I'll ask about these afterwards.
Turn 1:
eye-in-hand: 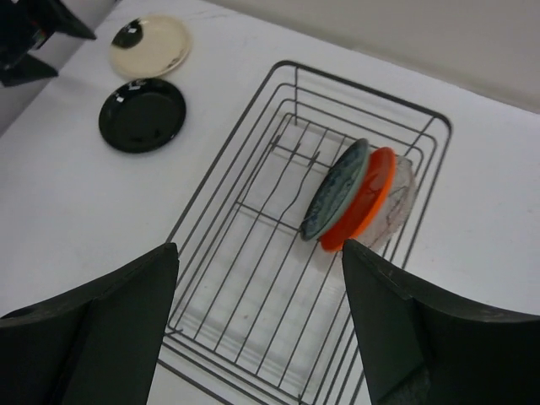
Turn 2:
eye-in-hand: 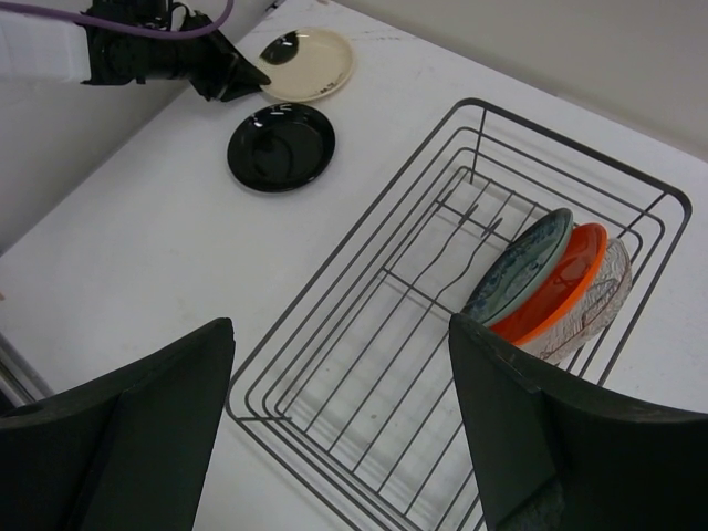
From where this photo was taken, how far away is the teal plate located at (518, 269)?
46.3 cm
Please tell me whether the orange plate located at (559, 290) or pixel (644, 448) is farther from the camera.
the orange plate located at (559, 290)
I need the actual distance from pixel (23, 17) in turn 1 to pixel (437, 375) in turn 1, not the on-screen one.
52.5 cm
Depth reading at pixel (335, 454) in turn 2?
44.6 cm
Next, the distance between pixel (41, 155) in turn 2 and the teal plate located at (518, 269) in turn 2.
64.6 cm
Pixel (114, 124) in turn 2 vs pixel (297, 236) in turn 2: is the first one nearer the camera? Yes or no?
no
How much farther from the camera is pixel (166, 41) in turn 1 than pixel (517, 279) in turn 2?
17.7 cm
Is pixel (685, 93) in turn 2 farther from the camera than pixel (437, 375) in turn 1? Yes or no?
yes
